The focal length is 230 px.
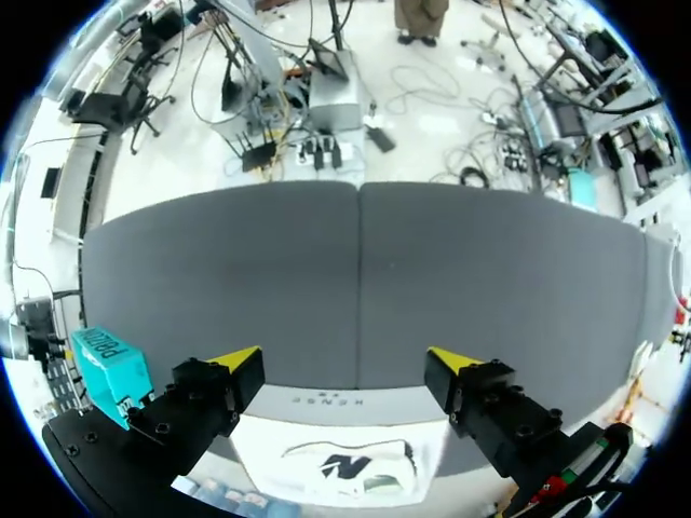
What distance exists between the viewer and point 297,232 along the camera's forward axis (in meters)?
0.37

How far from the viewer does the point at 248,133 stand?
994mm

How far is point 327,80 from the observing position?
0.79 m

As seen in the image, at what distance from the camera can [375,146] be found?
1.09 m

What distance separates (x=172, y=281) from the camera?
0.40 metres

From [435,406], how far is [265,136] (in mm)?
1301

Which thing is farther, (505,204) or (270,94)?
(270,94)

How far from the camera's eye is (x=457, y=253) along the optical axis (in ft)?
1.15

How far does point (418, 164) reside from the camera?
42.79 inches

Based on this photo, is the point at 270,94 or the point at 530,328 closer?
the point at 530,328

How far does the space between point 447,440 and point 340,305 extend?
0.39 m

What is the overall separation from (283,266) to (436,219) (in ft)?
0.88

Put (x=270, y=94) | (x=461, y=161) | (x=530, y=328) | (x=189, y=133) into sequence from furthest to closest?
(x=189, y=133), (x=461, y=161), (x=270, y=94), (x=530, y=328)

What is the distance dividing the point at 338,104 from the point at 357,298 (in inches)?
33.37

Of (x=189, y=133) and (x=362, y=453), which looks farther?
(x=189, y=133)

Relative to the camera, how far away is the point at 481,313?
347 mm

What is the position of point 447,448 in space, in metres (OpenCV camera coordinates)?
(0.228, 0.413, 0.351)

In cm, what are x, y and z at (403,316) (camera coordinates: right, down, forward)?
(9.3, 8.5, 36.0)

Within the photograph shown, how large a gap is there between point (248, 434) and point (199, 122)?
75.45 inches

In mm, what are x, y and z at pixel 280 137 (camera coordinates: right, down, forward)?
(-345, -665, 1022)

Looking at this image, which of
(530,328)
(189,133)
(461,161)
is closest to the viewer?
(530,328)

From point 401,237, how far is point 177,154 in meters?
1.80

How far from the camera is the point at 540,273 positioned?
1.095ft
